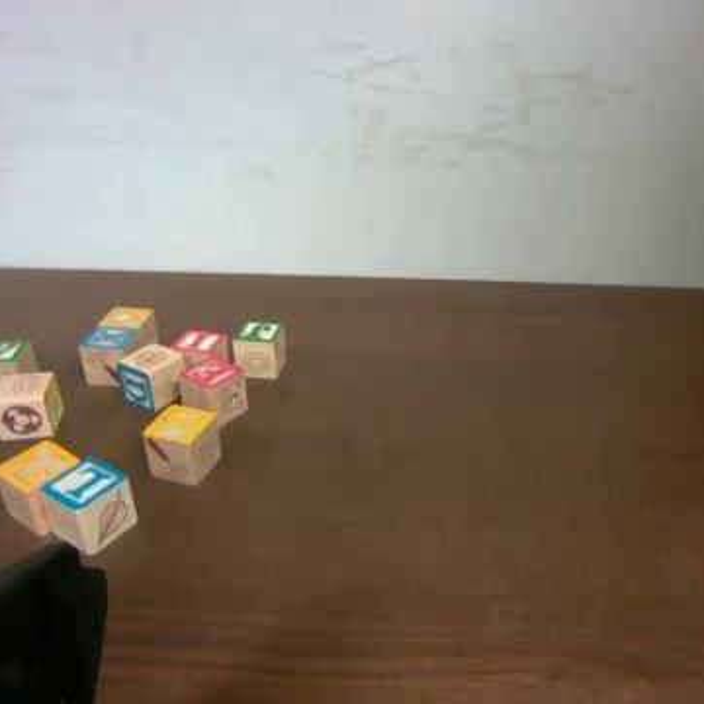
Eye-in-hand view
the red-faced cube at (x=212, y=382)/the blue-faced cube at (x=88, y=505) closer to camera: the blue-faced cube
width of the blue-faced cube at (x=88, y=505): 1.7 inches
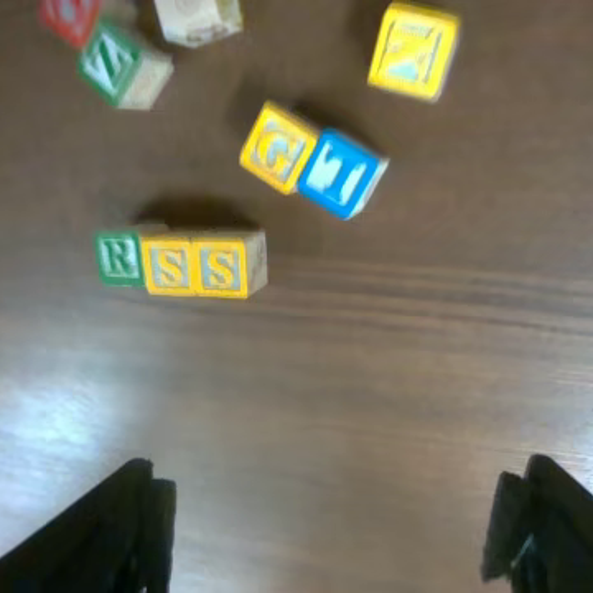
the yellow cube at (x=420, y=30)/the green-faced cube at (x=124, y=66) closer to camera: the yellow cube
